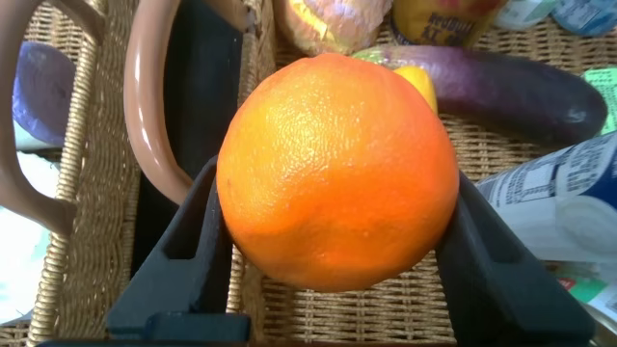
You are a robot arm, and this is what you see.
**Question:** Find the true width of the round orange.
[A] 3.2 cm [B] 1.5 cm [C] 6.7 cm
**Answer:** C

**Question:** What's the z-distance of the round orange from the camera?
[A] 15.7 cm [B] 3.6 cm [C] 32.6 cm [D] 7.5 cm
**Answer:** D

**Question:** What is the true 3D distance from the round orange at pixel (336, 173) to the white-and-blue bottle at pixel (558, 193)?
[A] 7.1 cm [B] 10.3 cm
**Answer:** B

